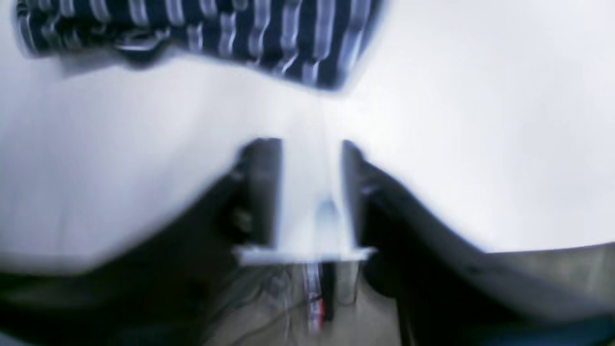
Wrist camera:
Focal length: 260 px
What is the distance between the spot at pixel (140, 34) and the spot at pixel (380, 64), measured point to point? Use millimeters. A rough figure will do.
Answer:
Around 173 mm.
i need the depth for the spot at pixel (397, 86)
Use millimeters. A rough figure will do.
Answer:
Somewhere near 185 mm.
Give the depth of the spot at pixel (380, 64) relative to the camera. Use millimeters. A rough figure will do.
Answer:
Somewhere near 186 mm.
How much distance separates the camera from the spot at pixel (140, 34)? Use millimeters. A rough figure will do.
Answer:
Roughly 186 mm.
